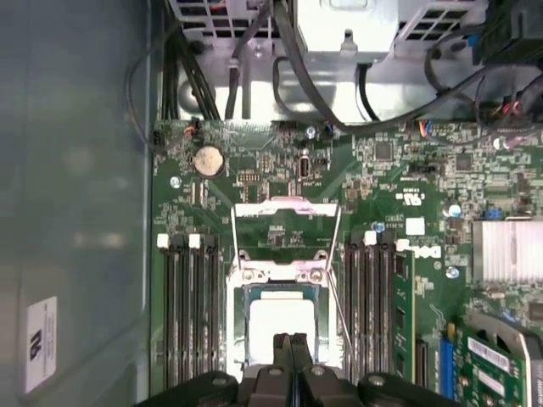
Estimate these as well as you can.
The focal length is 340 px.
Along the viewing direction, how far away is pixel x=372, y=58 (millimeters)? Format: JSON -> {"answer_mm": 164}
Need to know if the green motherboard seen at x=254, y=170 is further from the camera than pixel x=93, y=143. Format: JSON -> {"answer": true}
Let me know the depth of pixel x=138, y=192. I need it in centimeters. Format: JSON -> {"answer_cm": 21.7}
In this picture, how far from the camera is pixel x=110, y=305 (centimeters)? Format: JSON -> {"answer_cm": 17.8}
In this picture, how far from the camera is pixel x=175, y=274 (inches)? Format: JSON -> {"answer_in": 9.0}
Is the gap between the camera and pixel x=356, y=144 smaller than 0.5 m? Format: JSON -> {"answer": true}
